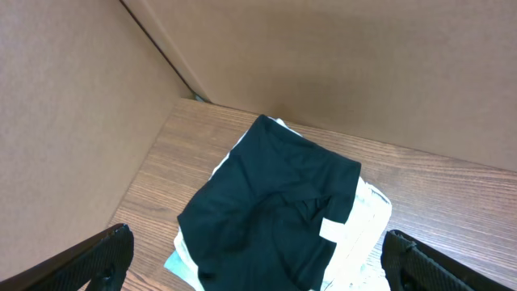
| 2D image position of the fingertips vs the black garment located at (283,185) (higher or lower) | lower |
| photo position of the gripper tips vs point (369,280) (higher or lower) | higher |
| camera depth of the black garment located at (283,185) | 391 millimetres |
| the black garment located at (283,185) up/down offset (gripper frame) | 153 millimetres down |
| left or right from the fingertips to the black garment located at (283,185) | right |
